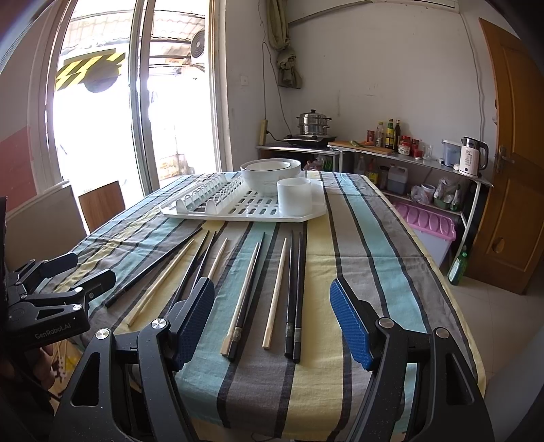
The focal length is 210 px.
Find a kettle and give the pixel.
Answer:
[473, 156]

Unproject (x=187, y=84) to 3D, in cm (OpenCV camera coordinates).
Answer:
(-134.3, -232.7, 259.8)

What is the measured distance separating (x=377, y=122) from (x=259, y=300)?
70.01 inches

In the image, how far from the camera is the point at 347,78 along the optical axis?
1400 millimetres

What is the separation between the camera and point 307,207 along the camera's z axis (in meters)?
0.402

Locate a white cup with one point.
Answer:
(294,197)

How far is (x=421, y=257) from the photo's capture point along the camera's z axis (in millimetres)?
279

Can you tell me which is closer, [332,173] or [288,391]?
[288,391]

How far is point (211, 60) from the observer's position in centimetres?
121.4

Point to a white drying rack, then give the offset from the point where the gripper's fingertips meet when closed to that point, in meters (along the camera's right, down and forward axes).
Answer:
[245,207], offset (-0.057, -0.082, 0.335)

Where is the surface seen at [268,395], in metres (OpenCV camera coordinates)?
(-0.001, 0.139, 0.134)

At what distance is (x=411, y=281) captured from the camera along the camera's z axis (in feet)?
0.780

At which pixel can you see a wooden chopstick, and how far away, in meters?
[276, 289], 0.249 meters

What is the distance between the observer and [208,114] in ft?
4.860

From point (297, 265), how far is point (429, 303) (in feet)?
0.640

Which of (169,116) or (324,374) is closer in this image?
(324,374)

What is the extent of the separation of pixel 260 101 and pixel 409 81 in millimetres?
1294

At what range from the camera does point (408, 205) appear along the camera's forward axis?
1.379 metres

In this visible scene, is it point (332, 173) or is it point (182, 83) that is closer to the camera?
point (332, 173)

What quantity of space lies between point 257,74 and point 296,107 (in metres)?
0.541

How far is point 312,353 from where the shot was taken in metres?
0.171
